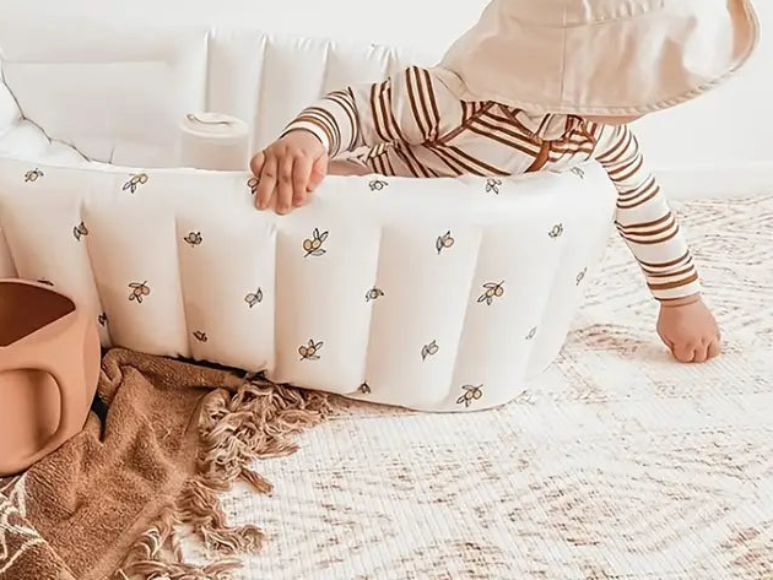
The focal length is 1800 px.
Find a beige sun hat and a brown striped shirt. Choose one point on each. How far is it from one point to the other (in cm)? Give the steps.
Beige sun hat: pixel (601, 16), depth ≈ 146.6 cm
Brown striped shirt: pixel (499, 147), depth ≈ 158.8 cm
Offset in the image plane ≈ 13.0 cm
Depth offset = 158.8 − 146.6 = 12.2 cm
Total distance = √(offset in the image plane² + depth offset²) = √(13.0² + 12.2²) = 17.8 cm
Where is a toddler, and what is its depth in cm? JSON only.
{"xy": [553, 83], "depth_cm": 148.5}
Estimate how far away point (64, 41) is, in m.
1.99
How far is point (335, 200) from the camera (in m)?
1.50
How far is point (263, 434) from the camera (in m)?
1.51
